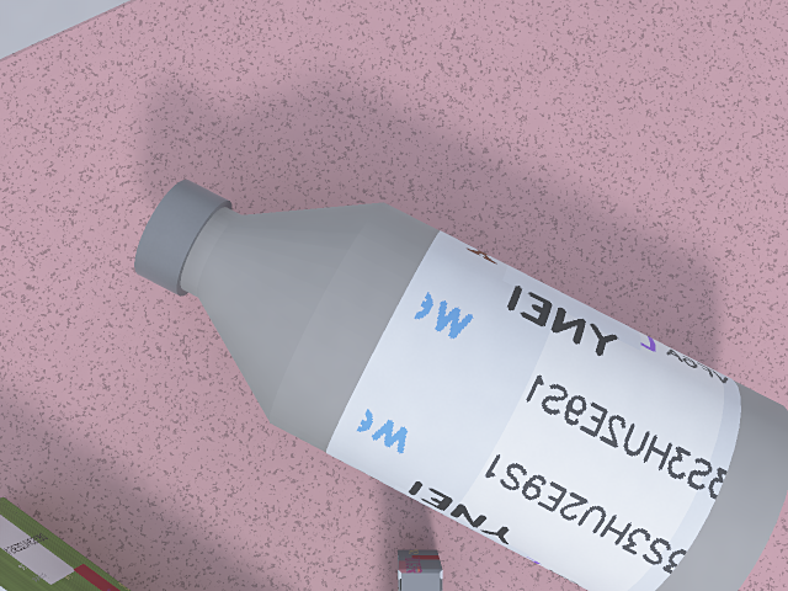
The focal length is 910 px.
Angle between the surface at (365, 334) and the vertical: 88 degrees
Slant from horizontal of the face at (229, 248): 33 degrees
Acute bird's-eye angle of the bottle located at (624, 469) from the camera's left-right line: 27 degrees
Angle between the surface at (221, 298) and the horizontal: 46 degrees
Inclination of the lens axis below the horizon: 84 degrees
